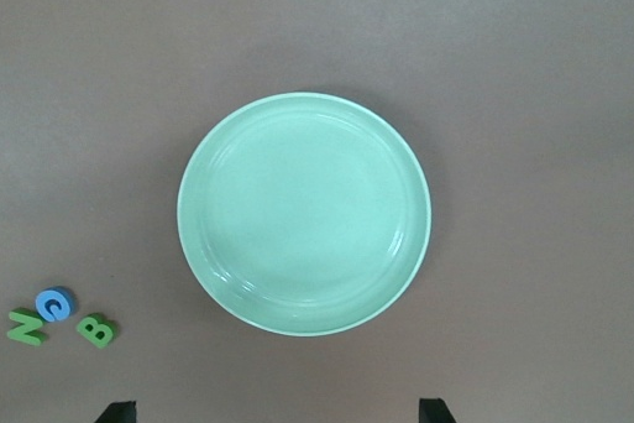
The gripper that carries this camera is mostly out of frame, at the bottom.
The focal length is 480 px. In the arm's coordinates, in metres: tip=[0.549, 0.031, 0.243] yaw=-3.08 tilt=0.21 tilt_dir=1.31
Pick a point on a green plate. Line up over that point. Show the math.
Green plate: at (304, 198)
Where the gripper would land: (312, 215)
Gap right in the image ≈ -0.006 m
Gap up in the image ≈ 0.014 m
Image right, in the arm's axes = (cos(yaw), sin(yaw)) = (cos(-3.08), sin(-3.08)) = (-0.998, -0.062)
Image up, in the arm's axes = (-sin(yaw), cos(yaw)) = (0.062, -0.998)
Move = gap right · image right + gap up · image up = -0.006 · (-0.998, -0.062) + 0.014 · (0.062, -0.998) = (0.007, -0.014) m
New position = tip + move = (0.549, 0.031) + (0.007, -0.014) = (0.556, 0.017) m
Length of the move = √(0.007² + (-0.014)²) = 0.016 m
Lined up before the move (within 0.02 m)? 0.016 < 0.02, so yes
